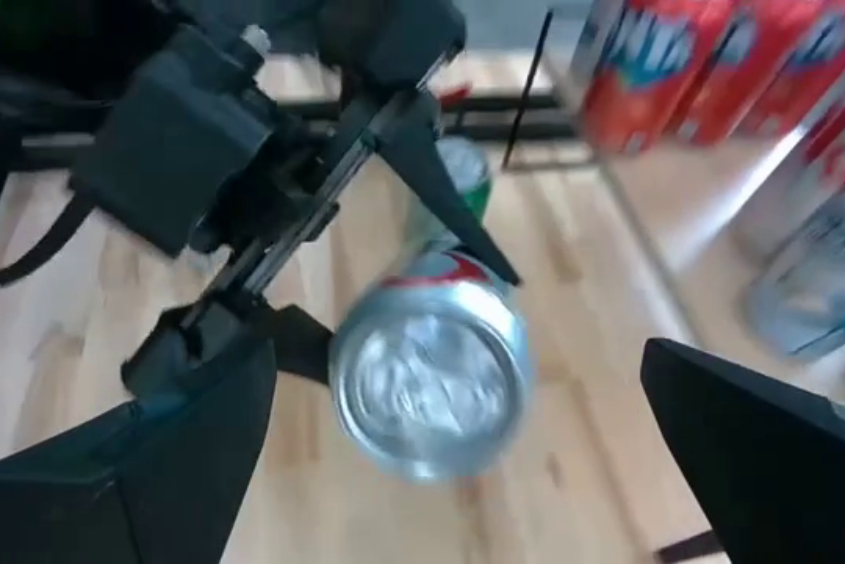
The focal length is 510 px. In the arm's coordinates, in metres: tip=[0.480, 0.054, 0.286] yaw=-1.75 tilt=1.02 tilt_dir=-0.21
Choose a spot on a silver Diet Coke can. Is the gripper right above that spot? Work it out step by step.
Silver Diet Coke can: at (432, 373)
Spot straight below the gripper: (445, 465)
Offset right in the picture: about -0.006 m
Offset up in the picture: about 0.022 m
Picture right, in the arm's axes = (cos(yaw), sin(yaw)) = (cos(-1.75), sin(-1.75)) = (-0.178, -0.984)
Picture up, in the arm's axes = (-sin(yaw), cos(yaw)) = (0.984, -0.178)
Move = offset right * picture right + offset up * picture up = -0.006 * (-0.178, -0.984) + 0.022 * (0.984, -0.178) = (0.023, 0.002) m
Goal = tip + move = (0.480, 0.054) + (0.023, 0.002) = (0.503, 0.056) m
Length of the move = sqrt(0.023^2 + 0.002^2) = 0.023 m
Lined up (within 0.02 m)? 0.023 >= 0.02, so no
